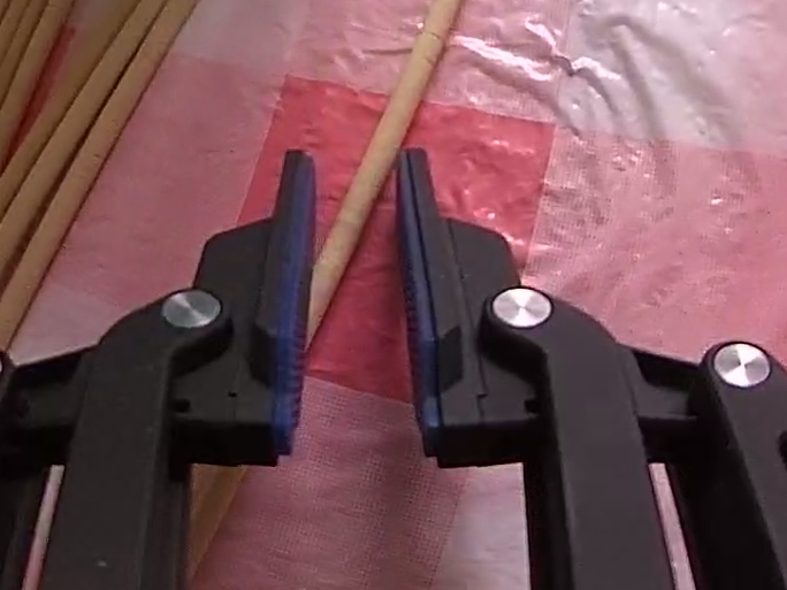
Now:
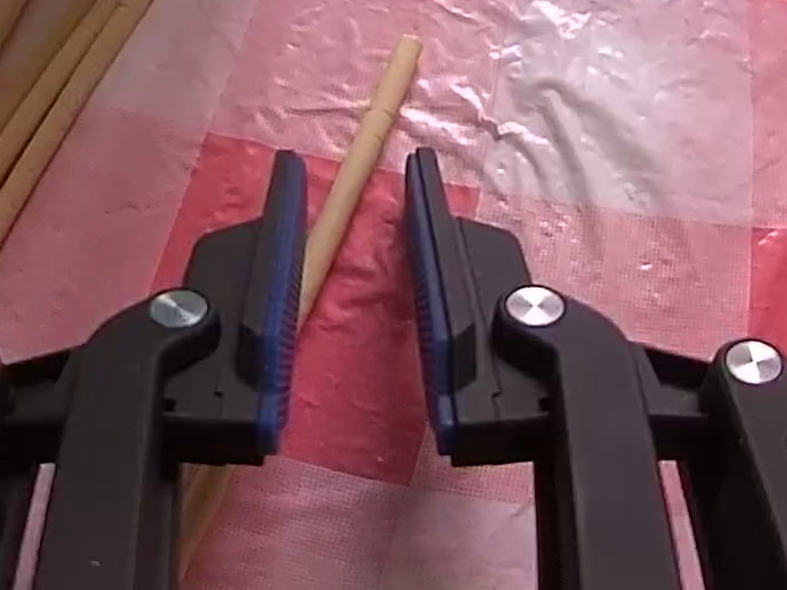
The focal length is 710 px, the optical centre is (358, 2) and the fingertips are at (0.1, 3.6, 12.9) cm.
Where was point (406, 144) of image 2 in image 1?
[480, 81]
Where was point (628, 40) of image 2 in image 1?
out of view
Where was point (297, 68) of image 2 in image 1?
[372, 10]
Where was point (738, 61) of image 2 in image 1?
out of view
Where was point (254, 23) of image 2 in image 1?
out of view
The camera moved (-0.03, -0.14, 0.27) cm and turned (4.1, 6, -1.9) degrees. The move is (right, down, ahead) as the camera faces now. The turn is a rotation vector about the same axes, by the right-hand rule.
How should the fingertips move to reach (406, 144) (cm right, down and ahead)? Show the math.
Match in image 1: (480, 81)
Lens distortion: small
With the camera's turn undone = (480, 81) rotated by (-4.1, -6, 1.9) degrees = (402, 134)
Parallax in y = 134 − 144 = -10 px
Pixels from centre = 134 − 2 = 132 px
Depth = (focal length × move down − pixels from centre × move ahead) ÷ parallax = (710 × (-0.14) − 132 × 0.27) ÷ (-10) = (-99.4 − 35.64) ÷ (-10) = -135.04 ÷ (-10) = 13.5 cm
Right of the camera = (x − centre x) × depth ÷ focal length = (406 − 358) × 13.5 ÷ 710 = 0.9 cm
Down from the camera = (y − centre y) × depth ÷ focal length = (144 − 2) × 13.5 ÷ 710 = 2.7 cm
From the fingertips = (right, down, depth) − fingertips = (0.9, 2.7, 13.5) − (0.1, 3.6, 12.9) = (0.8, -0.9, 0.6) cm
Between the fingers? maybe
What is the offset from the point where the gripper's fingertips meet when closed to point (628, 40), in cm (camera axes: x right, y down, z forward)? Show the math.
Match in image 1: out of view, so can't triangulate
Depth by eye ≈ 14.4 cm
Right of the camera ≈ 5.8 cm
Down from the camera ≈ 0.8 cm
From the fingertips = (right, down, depth) − fingertips = (5.8, 0.8, 14.4) − (0.1, 3.6, 12.9) = (5.7, -2.8, 1.5) cm
Between the fingers? no
